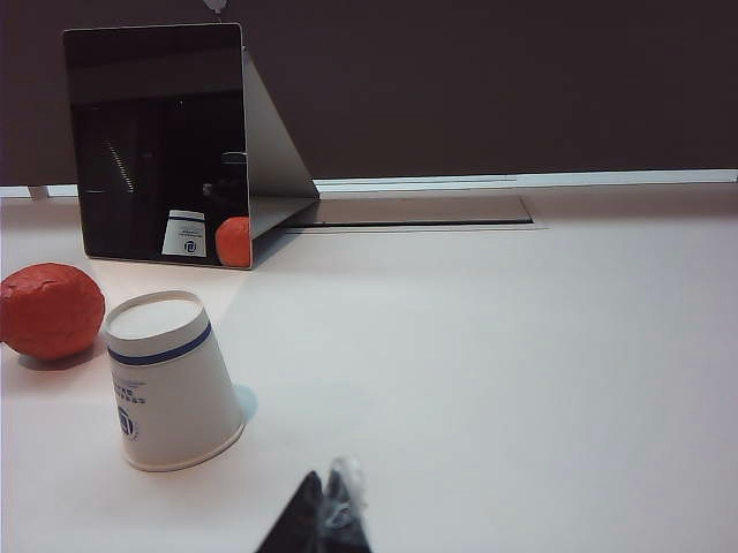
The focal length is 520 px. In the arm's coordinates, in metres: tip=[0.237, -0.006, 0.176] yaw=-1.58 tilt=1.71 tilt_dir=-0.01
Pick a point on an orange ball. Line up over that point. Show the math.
Orange ball: at (52, 304)
Going straight down, the gripper lands: below the picture
Gap right in the picture ~ -0.233 m
Gap up in the picture ~ 0.259 m
Picture right, in the arm's axes = (cos(yaw), sin(yaw)) = (cos(-1.58), sin(-1.58)) = (-0.009, -1.000)
Picture up, in the arm's axes = (-sin(yaw), cos(yaw)) = (1.000, -0.009)
Move = gap right * picture right + gap up * picture up = -0.233 * (-0.009, -1.000) + 0.259 * (1.000, -0.009) = (0.261, 0.231) m
Target = tip + move = (0.237, -0.006) + (0.261, 0.231) = (0.498, 0.225) m
Distance to move = sqrt(0.261**2 + 0.231**2) = 0.349 m
Lined up before moving (within 0.02 m)? 0.349 >= 0.02, so no
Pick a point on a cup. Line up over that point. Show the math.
Cup: at (180, 415)
Going straight down, the gripper lands: below the picture
Gap right in the picture ~ -0.111 m
Gap up in the picture ~ 0.164 m
Picture right, in the arm's axes = (cos(yaw), sin(yaw)) = (cos(-1.58), sin(-1.58)) = (-0.009, -1.000)
Picture up, in the arm's axes = (-sin(yaw), cos(yaw)) = (1.000, -0.009)
Move = gap right * picture right + gap up * picture up = -0.111 * (-0.009, -1.000) + 0.164 * (1.000, -0.009) = (0.165, 0.110) m
Target = tip + move = (0.237, -0.006) + (0.165, 0.110) = (0.402, 0.104) m
Distance to move = sqrt(0.165**2 + 0.110**2) = 0.198 m
Lined up before moving (within 0.02 m)? 0.198 >= 0.02, so no
